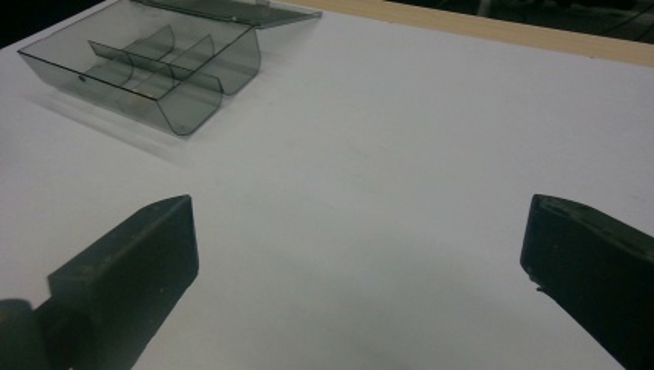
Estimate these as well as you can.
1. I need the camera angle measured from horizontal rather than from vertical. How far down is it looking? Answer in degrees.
51°
